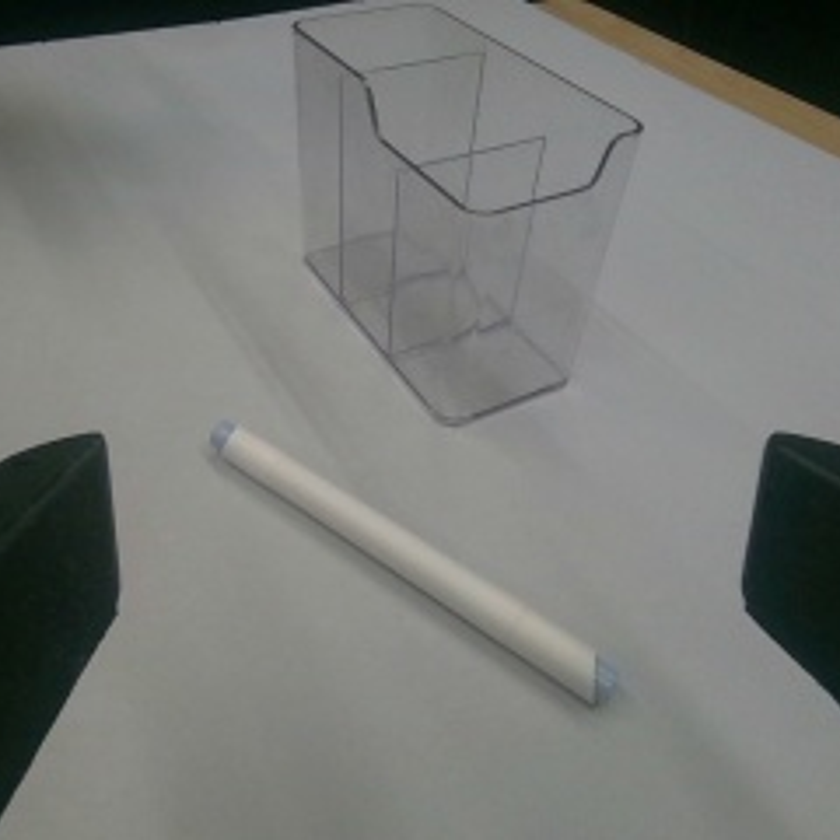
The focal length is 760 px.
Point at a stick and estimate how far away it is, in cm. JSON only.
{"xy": [411, 561], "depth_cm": 22.4}
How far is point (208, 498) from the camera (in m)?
0.251
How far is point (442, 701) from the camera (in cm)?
20.3
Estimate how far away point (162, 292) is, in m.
0.332
